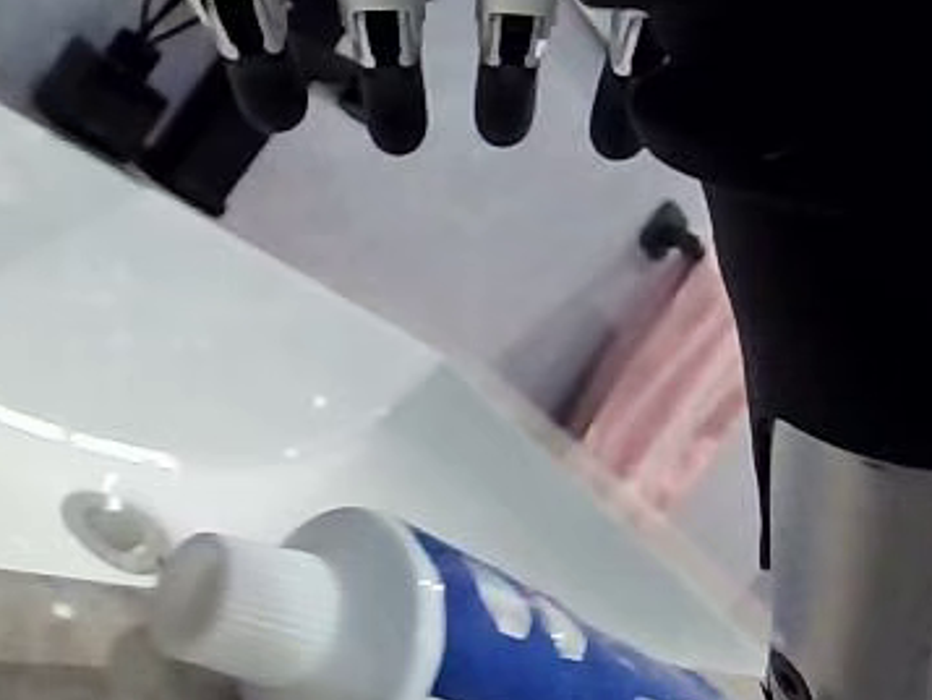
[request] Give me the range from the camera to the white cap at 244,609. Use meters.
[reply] 0.079m
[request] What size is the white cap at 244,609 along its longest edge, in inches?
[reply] 0.8in
